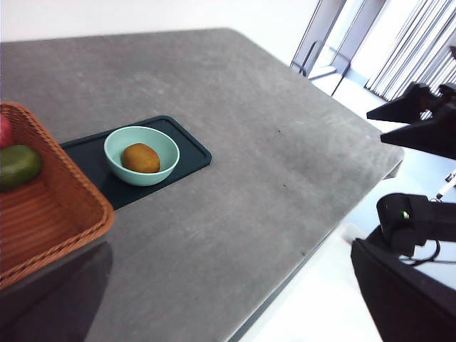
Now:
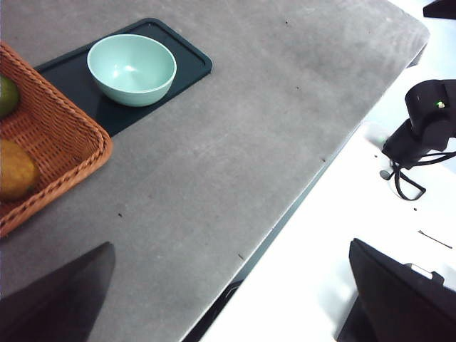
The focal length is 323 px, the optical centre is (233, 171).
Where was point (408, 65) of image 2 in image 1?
[385, 177]
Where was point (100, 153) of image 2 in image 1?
[102, 224]
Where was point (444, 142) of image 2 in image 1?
[411, 249]
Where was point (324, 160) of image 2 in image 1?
[304, 254]
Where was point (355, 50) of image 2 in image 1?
[338, 159]
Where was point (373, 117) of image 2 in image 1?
[351, 219]
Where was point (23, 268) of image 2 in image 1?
hidden
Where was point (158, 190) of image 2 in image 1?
[146, 265]
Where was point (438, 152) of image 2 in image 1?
[407, 258]
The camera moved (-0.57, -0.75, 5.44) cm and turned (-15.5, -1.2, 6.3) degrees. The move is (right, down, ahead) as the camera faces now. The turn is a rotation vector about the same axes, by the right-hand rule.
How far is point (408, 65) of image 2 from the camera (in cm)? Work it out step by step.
Same point in image 1: (385, 177)
Lens distortion: small
Corrected for the turn = (385, 177) rotated by (15.5, 1.2, -6.3) degrees = (394, 69)
Disparity in x = 394 - 408 = -14 px
Pixels from centre = 394 - 233 = 161 px
Depth = (focal length * move right - pixels from centre * move ahead) / disparity = (323 * (-0.57) - 161 * 5.44) / (-14) = (-184.11 - 875.84) / (-14) = -1059.95 / (-14) = 75.7 cm
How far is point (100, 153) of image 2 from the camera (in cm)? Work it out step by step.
Same point in image 1: (102, 224)
Lens distortion: small
Corrected for the turn = (102, 224) rotated by (15.5, 1.2, -6.3) degrees = (113, 150)
Disparity in x = 113 - 100 = 13 px
Pixels from centre = 113 - 233 = -120 px
Depth = (focal length * move right - pixels from centre * move ahead) / disparity = (323 * (-0.57) - (-120) * 5.44) / 13 = (-184.11 - (-652.8)) / 13 = 468.69 / 13 = 36.1 cm
